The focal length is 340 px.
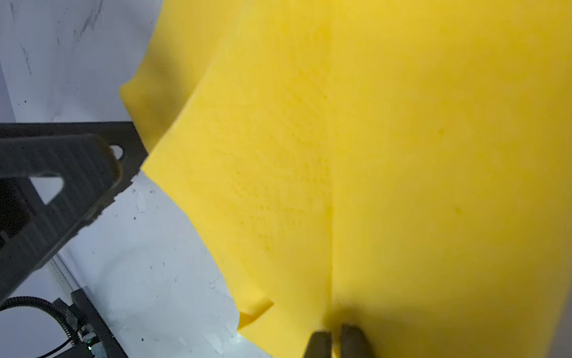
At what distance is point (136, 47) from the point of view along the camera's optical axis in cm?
15.9

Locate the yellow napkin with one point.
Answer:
(458, 122)

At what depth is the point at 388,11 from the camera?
5.7 centimetres

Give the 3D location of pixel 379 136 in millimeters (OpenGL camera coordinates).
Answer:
(20, 9, -70)

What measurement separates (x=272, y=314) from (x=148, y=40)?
11.4 centimetres

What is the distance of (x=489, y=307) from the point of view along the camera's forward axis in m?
0.066

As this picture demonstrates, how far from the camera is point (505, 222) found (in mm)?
59

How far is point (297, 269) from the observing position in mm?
105

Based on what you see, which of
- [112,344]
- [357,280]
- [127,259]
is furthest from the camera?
[112,344]

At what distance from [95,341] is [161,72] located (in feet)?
1.086

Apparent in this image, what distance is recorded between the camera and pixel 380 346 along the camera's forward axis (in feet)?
0.280

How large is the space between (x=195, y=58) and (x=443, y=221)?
0.304ft

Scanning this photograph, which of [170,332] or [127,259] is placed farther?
[127,259]

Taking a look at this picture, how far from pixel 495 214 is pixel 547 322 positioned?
0.022 metres

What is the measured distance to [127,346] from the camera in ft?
1.092

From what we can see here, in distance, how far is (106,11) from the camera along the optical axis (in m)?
0.175

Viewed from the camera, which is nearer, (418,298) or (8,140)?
(418,298)

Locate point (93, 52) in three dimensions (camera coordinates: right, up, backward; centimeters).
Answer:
(-10.7, 6.8, -20.6)
